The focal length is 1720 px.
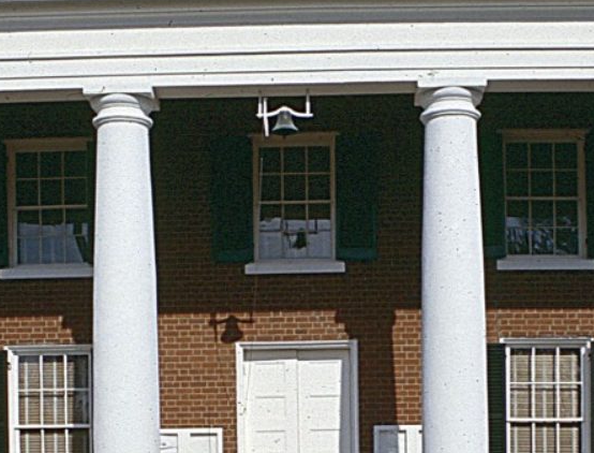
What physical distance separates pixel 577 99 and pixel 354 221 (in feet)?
9.97

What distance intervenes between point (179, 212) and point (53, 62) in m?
3.31

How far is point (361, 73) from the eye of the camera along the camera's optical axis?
17.5 meters

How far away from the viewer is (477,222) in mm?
17447

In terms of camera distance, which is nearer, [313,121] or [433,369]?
[433,369]

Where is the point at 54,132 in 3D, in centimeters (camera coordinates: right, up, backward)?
(-292, 113, -2060)

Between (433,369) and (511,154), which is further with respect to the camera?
(511,154)

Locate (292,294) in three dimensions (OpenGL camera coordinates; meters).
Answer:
(-0.06, -0.80, -20.21)

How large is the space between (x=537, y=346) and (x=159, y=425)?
15.9 feet

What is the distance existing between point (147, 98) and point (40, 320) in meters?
4.01

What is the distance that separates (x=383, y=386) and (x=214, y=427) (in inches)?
79.6

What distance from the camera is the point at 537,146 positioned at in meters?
20.6

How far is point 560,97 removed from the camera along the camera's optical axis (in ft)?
66.7

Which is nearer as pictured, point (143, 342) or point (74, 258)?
point (143, 342)

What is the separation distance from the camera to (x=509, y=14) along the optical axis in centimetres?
1750

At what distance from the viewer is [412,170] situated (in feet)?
66.8

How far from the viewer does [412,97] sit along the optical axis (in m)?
20.2

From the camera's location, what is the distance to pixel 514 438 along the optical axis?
20219 mm

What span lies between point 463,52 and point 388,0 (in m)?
0.93

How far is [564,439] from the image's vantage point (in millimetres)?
20267

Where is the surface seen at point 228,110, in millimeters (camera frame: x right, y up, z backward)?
(-809, 1382, -20356)
